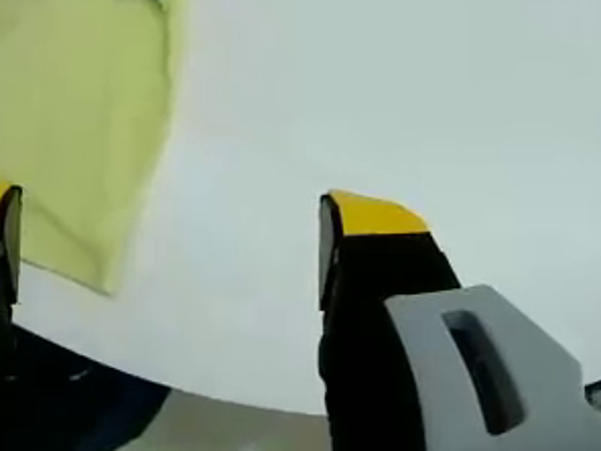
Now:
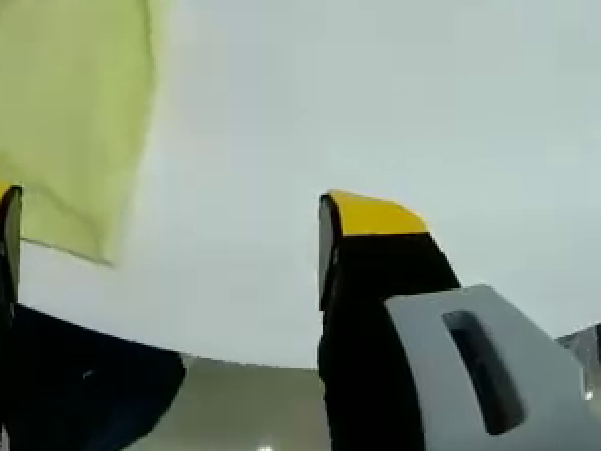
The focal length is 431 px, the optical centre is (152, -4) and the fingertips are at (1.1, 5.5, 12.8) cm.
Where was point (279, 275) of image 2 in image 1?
[281, 313]
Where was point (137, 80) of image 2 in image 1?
[151, 103]
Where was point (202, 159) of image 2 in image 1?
[210, 189]
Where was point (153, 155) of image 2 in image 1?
[162, 182]
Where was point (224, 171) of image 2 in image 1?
[232, 203]
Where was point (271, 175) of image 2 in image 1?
[278, 208]
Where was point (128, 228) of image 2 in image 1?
[132, 258]
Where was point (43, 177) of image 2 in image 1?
[47, 199]
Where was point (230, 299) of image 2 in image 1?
[231, 336]
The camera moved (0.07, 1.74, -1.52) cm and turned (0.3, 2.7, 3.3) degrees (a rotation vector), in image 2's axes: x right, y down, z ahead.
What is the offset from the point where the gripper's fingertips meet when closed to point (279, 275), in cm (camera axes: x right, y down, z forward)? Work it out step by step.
Same point in image 1: (281, 313)
Lens distortion: too large to triangulate
Depth by eye ~ 20.3 cm
Right of the camera ~ 7.3 cm
Down from the camera ~ 16.1 cm
Offset = (right, down, depth) - fingertips = (7.3, 16.1, 20.3) - (1.1, 5.5, 12.8) = (6.2, 10.6, 7.5) cm
Would the fingertips close on that exact spot? no
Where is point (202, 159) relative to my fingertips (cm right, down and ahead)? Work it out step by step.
Same point in image 1: (210, 189)
Lens distortion: too large to triangulate
Depth by eye ~ 27.3 cm
Right of the camera ~ 3.3 cm
Down from the camera ~ 10.9 cm
Offset = (right, down, depth) - fingertips = (3.3, 10.9, 27.3) - (1.1, 5.5, 12.8) = (2.2, 5.4, 14.5) cm
Would the fingertips close on that exact spot? no
